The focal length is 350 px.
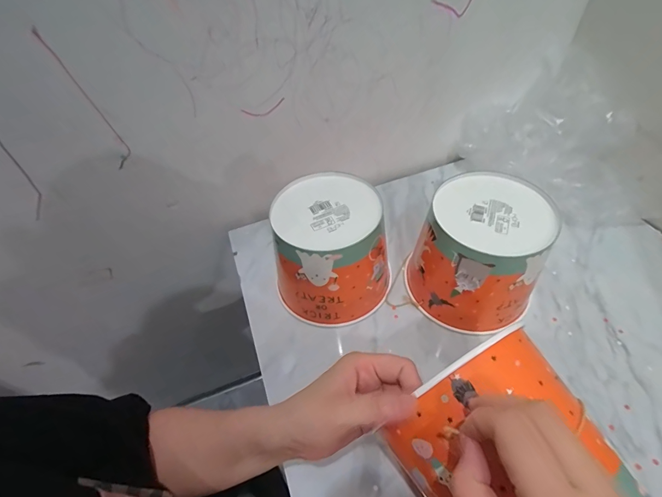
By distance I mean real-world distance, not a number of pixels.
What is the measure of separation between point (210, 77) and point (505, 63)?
431 mm

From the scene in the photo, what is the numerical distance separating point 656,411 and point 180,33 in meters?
0.665

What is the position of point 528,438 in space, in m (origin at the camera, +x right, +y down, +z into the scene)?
(0.095, 0.091, 0.166)

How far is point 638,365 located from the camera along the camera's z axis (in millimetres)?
389

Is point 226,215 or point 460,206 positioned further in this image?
point 226,215

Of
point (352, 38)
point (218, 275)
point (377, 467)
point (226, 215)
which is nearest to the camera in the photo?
point (377, 467)

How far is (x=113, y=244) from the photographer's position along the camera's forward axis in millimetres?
556

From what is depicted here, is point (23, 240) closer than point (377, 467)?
No

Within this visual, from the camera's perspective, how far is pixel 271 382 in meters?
0.413

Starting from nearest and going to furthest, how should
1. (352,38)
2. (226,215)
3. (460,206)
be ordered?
(460,206) → (352,38) → (226,215)

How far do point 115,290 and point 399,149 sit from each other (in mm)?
553

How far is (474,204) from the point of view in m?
0.394

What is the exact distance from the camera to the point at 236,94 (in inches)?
17.16

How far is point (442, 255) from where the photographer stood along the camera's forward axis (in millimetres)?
381

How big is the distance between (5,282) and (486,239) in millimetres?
690

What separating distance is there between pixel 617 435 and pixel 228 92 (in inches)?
22.53

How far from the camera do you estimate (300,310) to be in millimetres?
444

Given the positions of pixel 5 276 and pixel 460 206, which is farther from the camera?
pixel 5 276

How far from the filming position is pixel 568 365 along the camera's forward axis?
394 mm

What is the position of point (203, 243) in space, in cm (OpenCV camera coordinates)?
(-22.2, -0.8, 60.2)

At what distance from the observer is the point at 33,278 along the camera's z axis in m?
0.547

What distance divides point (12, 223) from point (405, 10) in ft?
1.973

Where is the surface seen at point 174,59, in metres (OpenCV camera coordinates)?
(-0.195, -0.235, 0.431)
